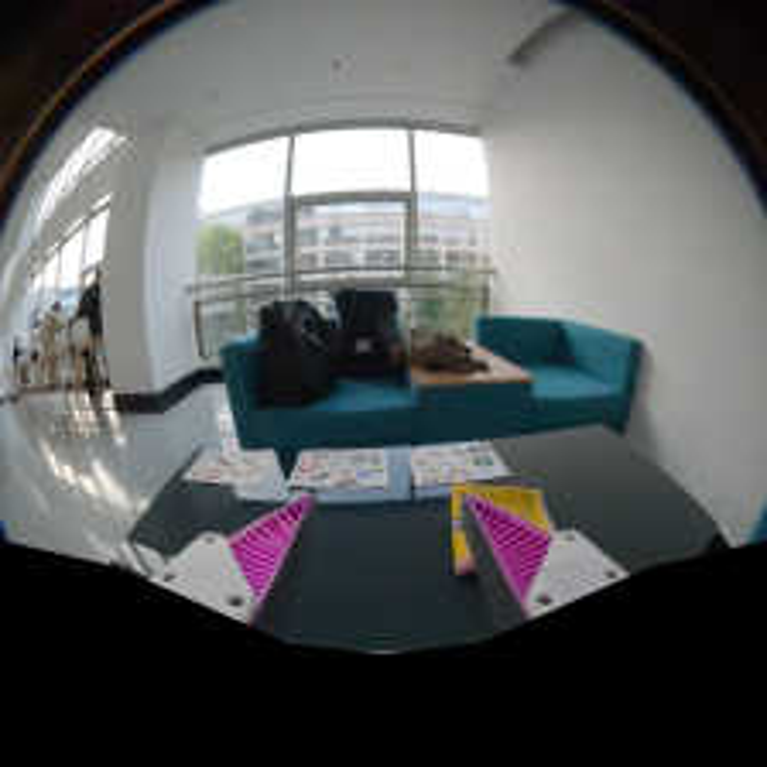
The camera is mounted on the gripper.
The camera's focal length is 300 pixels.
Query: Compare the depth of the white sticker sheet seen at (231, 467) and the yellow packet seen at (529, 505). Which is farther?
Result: white sticker sheet
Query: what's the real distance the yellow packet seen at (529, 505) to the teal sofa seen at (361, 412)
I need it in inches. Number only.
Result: 26.6
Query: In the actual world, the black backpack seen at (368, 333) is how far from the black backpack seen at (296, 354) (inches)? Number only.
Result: 18.4
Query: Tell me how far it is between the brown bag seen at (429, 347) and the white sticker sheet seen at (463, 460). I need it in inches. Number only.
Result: 21.8
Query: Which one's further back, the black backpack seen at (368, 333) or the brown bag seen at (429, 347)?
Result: black backpack
